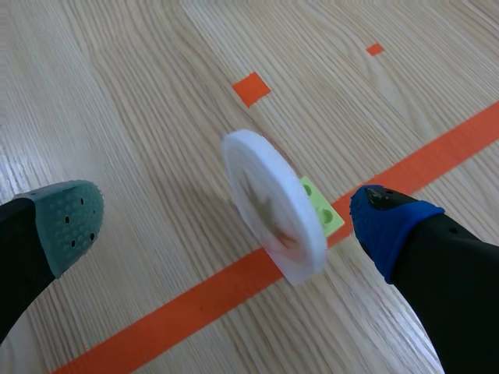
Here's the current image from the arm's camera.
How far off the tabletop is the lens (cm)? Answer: ~17.2 centimeters
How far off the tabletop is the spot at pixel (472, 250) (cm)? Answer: ~10.5 centimeters
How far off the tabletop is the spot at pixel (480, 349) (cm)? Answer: ~9.9 centimeters
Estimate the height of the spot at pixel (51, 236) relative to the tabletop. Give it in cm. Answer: ~8.8 centimeters
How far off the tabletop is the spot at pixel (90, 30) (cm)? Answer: ~0.0 centimeters
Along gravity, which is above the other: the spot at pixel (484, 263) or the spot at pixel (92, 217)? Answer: The spot at pixel (484, 263)
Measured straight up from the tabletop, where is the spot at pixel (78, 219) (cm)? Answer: ~7.9 centimeters
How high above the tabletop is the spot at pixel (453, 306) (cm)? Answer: ~9.4 centimeters
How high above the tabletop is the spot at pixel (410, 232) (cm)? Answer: ~8.7 centimeters
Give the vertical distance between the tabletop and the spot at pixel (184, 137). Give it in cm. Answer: ~0.0 centimeters
